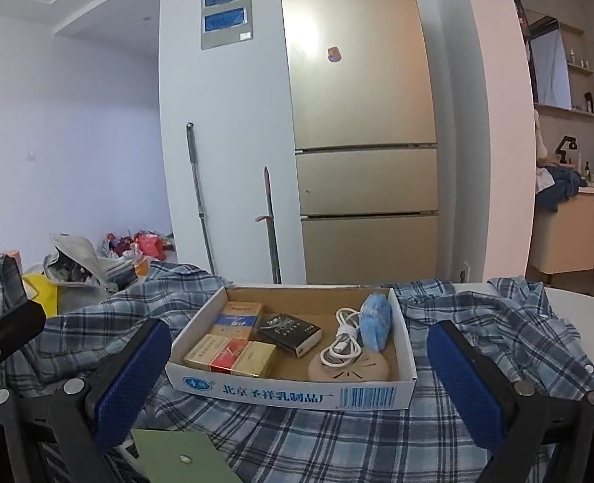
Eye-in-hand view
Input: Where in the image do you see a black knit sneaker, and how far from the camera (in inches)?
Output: Black knit sneaker not found.
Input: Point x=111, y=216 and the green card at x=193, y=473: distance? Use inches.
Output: Approx. 127.3 inches.
